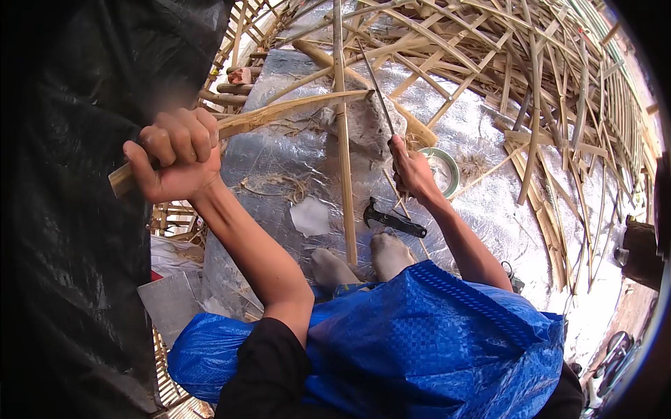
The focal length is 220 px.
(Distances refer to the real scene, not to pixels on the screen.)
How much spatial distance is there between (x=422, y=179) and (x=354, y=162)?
0.224m

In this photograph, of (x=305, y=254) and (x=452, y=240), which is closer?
(x=452, y=240)

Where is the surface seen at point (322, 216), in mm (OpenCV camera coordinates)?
(-54, 28, 549)

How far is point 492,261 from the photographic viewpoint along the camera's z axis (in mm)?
286

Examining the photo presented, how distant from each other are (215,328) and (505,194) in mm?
709

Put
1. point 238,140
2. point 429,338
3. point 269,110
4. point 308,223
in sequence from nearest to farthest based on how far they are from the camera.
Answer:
point 429,338, point 269,110, point 308,223, point 238,140

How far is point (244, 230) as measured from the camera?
0.823ft

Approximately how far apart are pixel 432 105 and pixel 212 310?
98.6 centimetres

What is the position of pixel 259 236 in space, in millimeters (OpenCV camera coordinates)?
(-113, 42, 274)

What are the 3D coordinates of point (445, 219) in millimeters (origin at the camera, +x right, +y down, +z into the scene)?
(172, 24, 333)

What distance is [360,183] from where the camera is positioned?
0.531 m

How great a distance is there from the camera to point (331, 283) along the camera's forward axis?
515mm

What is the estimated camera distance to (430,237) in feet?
1.613

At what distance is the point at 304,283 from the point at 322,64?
60.4cm

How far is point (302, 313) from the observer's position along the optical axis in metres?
0.305

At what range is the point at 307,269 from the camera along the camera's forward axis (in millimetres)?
563

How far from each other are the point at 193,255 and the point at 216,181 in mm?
1289

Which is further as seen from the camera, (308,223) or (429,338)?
(308,223)

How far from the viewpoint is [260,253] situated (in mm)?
270

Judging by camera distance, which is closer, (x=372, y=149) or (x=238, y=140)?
(x=372, y=149)

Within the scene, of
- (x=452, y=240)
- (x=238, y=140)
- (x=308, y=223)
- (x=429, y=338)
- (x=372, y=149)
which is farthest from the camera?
(x=238, y=140)

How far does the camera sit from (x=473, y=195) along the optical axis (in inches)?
18.74

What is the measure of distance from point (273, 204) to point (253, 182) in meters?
0.097
